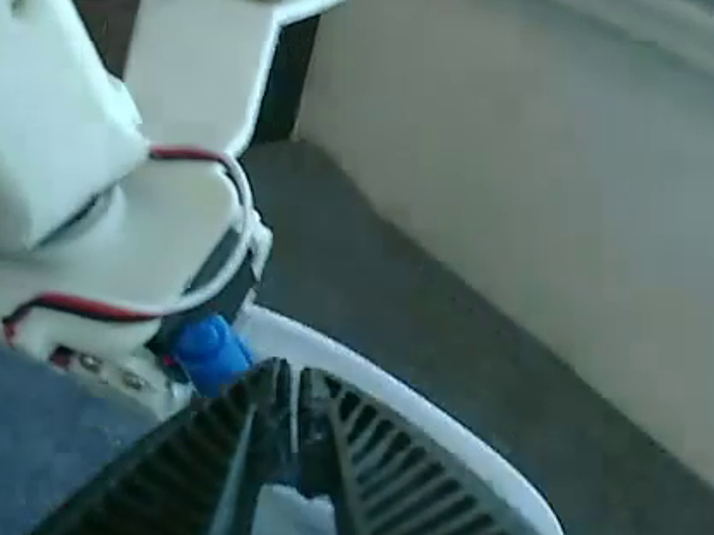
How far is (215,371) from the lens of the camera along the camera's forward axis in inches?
5.91

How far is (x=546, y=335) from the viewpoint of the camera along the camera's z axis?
22.58 inches

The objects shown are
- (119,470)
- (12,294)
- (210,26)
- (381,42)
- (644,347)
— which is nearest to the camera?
(119,470)

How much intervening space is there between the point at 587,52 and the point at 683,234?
130 mm

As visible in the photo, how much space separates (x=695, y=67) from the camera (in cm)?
44.3

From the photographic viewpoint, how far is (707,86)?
0.44 metres

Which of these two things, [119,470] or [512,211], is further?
[512,211]

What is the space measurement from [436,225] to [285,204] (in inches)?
5.12

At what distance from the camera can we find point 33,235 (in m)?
0.13

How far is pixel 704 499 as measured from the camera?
1.593 feet

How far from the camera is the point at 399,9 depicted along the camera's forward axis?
62.0cm

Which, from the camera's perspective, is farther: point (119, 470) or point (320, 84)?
point (320, 84)

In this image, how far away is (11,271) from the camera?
149 millimetres

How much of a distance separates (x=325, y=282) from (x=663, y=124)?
25.6 cm

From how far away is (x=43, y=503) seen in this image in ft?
1.23

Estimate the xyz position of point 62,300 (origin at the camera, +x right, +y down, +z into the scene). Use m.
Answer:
(-0.053, 0.006, 0.140)

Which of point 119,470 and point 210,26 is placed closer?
point 119,470

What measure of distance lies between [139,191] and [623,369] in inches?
17.30

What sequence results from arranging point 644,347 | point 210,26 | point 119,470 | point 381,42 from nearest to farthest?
1. point 119,470
2. point 210,26
3. point 644,347
4. point 381,42

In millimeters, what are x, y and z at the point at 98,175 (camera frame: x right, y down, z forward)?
(-44, -16, 130)

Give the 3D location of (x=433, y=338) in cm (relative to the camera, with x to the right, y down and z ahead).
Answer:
(5.4, 5.1, 55.4)

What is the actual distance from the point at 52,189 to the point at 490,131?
482 mm

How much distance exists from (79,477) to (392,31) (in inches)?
16.56
